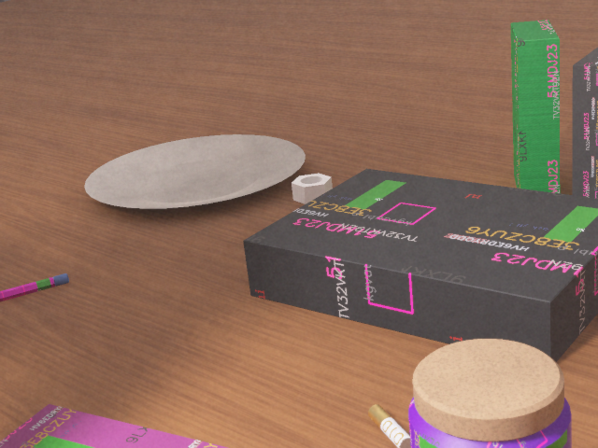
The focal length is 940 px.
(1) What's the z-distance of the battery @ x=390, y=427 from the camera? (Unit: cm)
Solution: 60.0 cm.
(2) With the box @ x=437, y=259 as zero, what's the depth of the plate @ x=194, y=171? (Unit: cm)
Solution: 43.0 cm.
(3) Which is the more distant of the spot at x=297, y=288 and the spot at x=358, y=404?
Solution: The spot at x=297, y=288.
